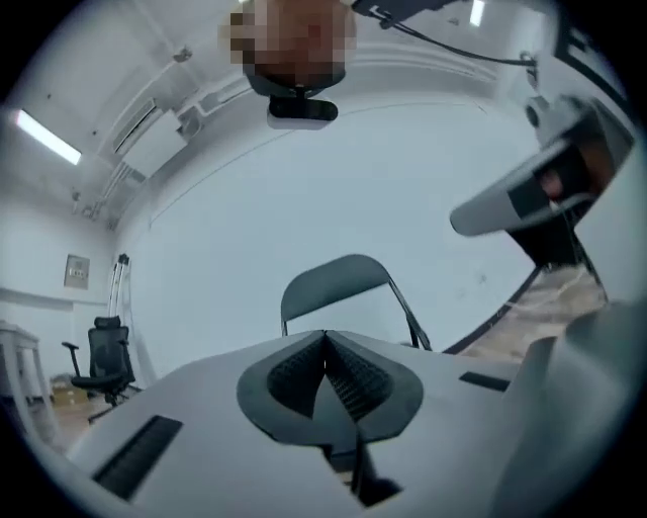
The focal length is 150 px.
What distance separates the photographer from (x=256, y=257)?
95.4cm

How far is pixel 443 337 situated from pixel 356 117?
190.6cm

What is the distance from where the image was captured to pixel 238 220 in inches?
40.74

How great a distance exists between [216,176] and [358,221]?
1.374 meters

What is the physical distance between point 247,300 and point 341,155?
125.6 centimetres

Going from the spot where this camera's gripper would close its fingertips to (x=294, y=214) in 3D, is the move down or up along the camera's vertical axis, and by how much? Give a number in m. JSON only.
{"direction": "up", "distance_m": 0.337}

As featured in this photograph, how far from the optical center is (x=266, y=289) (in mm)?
900

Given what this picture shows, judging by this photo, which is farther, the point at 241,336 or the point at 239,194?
the point at 239,194

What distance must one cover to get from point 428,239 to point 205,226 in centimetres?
166.3

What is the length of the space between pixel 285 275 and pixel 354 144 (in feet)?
3.802

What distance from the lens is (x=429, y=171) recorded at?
960mm

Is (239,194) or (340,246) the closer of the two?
(340,246)

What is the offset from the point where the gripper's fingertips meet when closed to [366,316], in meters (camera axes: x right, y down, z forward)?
(0.230, 0.275, 0.695)

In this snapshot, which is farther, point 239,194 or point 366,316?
point 239,194

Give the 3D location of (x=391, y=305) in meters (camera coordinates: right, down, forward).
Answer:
(0.385, 0.270, 0.803)

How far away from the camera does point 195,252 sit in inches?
40.65

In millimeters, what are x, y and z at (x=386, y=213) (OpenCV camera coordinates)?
(405, -281, 922)

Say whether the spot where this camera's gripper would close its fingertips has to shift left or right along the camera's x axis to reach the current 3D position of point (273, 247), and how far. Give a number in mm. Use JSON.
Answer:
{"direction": "left", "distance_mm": 332}

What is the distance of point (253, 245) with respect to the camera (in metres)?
0.974

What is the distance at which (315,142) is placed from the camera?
111.3cm

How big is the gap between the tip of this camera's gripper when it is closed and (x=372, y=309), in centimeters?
78.5

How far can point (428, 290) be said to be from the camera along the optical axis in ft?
2.612

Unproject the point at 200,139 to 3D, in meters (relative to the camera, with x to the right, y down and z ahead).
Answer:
(-1.672, -1.612, 1.412)

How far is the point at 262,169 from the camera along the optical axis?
3.652 feet

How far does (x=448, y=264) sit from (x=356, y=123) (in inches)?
55.10
